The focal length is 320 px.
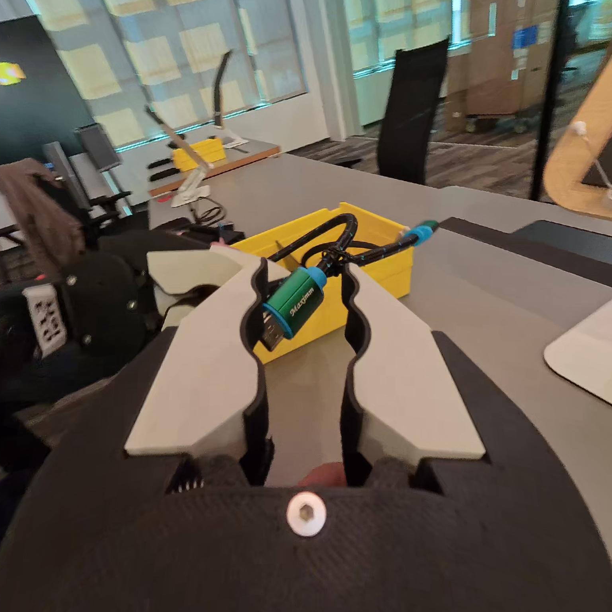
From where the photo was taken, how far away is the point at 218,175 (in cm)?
167.1

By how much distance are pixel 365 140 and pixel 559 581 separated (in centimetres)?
528.1

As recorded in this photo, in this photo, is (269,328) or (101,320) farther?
(101,320)

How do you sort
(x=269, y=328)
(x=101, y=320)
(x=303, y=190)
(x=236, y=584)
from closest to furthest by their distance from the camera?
1. (x=236, y=584)
2. (x=269, y=328)
3. (x=101, y=320)
4. (x=303, y=190)

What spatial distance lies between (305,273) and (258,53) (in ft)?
17.848

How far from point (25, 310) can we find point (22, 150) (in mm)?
3668

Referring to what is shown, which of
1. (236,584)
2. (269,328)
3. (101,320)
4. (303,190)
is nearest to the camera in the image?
(236,584)

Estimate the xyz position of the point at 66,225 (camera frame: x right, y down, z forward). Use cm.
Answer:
(-139.3, -47.1, 183.3)

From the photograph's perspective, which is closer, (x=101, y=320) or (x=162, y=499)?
(x=162, y=499)

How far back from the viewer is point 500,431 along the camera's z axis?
67 mm

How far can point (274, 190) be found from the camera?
114.6cm

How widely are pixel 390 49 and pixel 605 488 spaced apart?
6136 mm

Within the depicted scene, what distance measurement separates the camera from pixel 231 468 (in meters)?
0.060

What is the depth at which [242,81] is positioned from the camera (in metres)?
4.346

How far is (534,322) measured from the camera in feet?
1.278

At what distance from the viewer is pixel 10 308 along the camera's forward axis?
0.154 metres

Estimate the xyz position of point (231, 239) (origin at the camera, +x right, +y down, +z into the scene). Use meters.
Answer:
(-0.194, -0.173, 0.813)

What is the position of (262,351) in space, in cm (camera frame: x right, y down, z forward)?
(-5.9, 6.0, 42.6)

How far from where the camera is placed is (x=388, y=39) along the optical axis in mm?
4667

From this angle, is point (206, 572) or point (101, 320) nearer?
point (206, 572)

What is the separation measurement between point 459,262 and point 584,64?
18.656ft

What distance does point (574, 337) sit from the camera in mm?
354

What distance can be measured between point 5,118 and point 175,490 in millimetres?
3832
